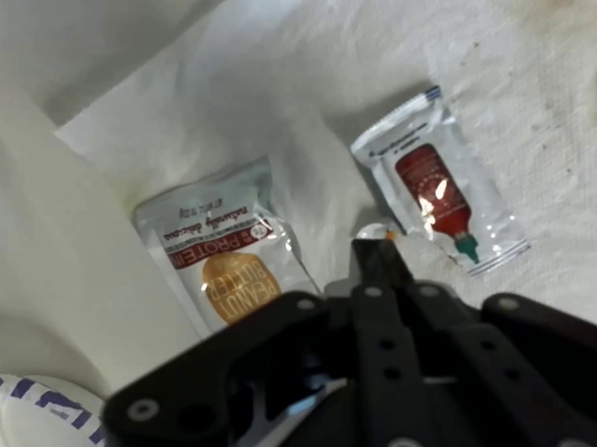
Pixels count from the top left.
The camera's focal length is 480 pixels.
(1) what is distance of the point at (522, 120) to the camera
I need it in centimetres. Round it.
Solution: 17 cm.
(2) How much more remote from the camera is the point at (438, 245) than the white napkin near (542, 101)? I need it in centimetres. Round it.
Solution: 3 cm.
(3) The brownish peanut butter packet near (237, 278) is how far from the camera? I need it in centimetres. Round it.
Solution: 21 cm.
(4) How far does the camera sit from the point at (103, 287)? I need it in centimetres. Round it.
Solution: 24 cm.
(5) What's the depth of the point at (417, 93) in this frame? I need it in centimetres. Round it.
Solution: 18 cm.
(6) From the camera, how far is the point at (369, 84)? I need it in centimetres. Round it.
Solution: 18 cm.
